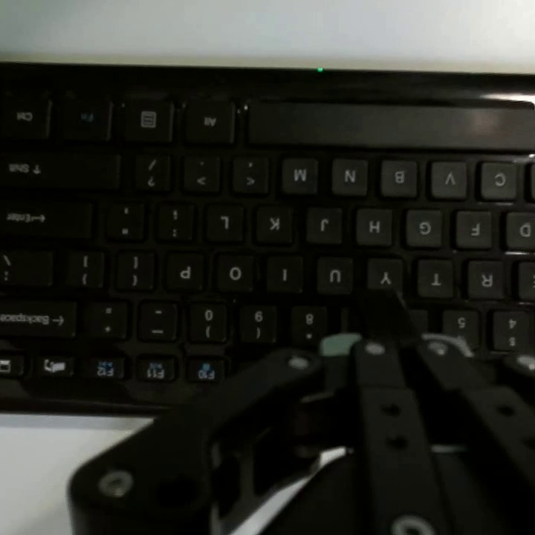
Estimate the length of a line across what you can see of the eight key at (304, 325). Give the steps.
True span ≈ 1.4 cm
Opposite edges: (290, 325), (327, 325)
Span in pixels = 327 - 290 = 37 px
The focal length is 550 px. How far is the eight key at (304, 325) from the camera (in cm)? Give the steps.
Distance = focal length · true span / span in pixels = 550 · 1.4 / 37 = 20.8 cm
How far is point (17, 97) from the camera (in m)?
0.211
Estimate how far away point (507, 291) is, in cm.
20.7
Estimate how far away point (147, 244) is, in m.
0.211
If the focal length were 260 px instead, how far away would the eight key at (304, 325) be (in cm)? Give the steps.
Distance = focal length · true span / span in pixels = 260 · 1.4 / 37 = 9.8 cm
